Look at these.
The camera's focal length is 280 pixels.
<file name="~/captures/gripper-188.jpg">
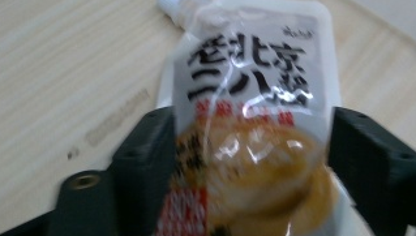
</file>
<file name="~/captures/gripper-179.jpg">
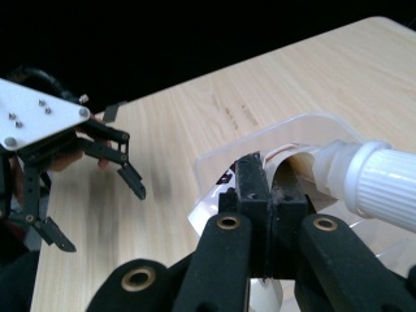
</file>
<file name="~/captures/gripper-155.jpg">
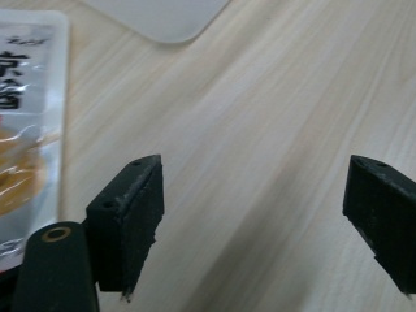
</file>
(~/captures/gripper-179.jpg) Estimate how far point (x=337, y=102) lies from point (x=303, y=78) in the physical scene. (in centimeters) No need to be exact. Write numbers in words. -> eight centimetres
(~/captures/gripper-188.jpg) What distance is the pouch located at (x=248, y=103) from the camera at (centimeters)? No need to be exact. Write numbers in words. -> twelve centimetres
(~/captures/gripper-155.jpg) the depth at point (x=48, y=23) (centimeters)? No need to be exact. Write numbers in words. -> eighteen centimetres
